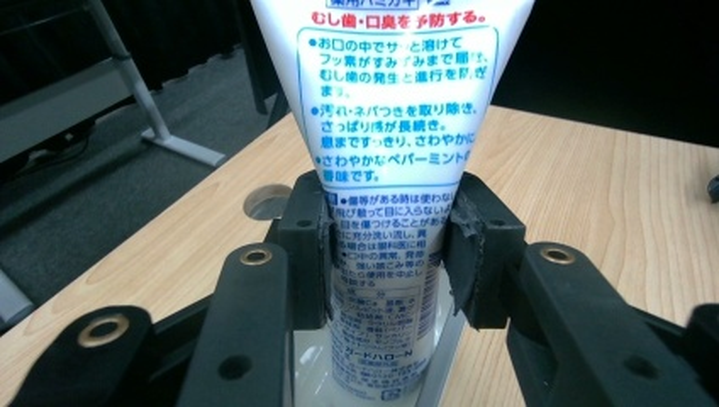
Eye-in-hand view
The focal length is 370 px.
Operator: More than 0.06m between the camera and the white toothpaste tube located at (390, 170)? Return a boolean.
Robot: True
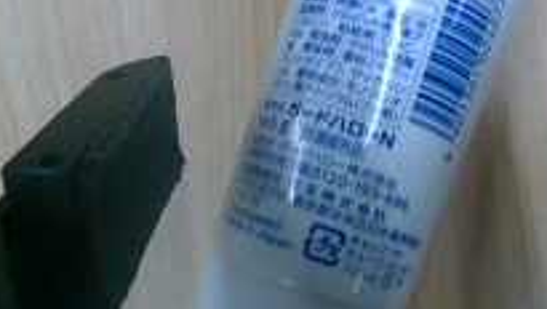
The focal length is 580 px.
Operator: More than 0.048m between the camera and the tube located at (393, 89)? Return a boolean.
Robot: True
